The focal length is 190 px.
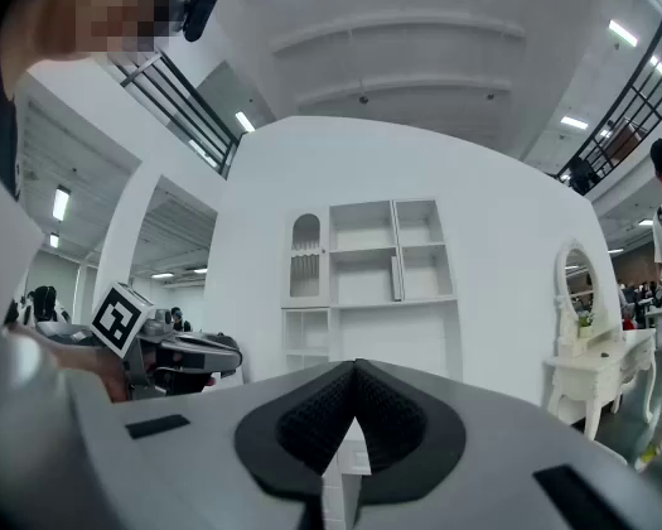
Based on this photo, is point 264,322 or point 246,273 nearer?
point 264,322

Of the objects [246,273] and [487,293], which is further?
[246,273]

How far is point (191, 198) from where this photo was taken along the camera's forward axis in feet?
5.85

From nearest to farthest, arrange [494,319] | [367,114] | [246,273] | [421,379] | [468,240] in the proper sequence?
[421,379], [494,319], [468,240], [246,273], [367,114]

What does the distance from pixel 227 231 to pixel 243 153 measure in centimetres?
118.0

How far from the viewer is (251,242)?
1677 mm

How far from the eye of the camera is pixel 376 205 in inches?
46.14

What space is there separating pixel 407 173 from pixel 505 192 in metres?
0.85

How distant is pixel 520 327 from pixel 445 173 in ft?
4.35

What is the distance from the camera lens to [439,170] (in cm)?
135.6

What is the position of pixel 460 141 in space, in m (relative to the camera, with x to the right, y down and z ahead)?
(1.217, -1.209, 1.397)

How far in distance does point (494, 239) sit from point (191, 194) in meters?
2.77

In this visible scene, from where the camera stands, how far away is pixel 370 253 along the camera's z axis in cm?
112.6

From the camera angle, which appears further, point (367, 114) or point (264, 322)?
point (367, 114)

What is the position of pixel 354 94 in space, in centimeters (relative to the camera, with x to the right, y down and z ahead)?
(42.0, -382.5, 340.5)

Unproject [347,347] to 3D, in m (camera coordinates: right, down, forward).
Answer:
(0.102, 0.558, 1.220)

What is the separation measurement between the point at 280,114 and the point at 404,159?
3.84 m

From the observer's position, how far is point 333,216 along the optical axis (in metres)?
1.31

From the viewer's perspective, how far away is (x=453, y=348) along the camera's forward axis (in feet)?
3.02

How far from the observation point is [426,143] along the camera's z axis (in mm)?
1481

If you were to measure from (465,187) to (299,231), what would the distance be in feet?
4.42

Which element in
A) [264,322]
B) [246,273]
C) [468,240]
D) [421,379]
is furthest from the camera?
[246,273]

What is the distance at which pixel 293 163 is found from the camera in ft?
6.03
